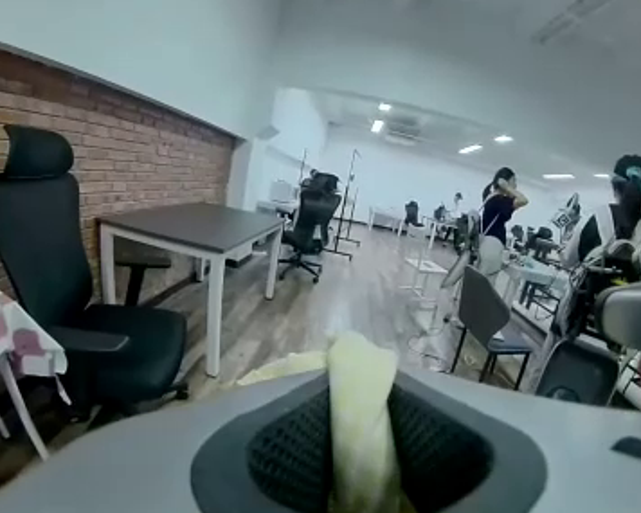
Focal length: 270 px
### Work out whether the surface at (195, 110) or the surface at (393, 188) is the more distant one.
The surface at (393, 188).

### I need the actual distance from the surface at (137, 278) to the surface at (263, 114), not the on-screen one.
216 cm.

### Is the surface at (137, 278) or is the surface at (263, 114) the farther one from the camera?
The surface at (263, 114).

### Give the depth of the surface at (474, 9) relative to the camera.
195 cm.

### Which sits further from the lens, the surface at (479, 236) or the surface at (411, 191)?
The surface at (411, 191).

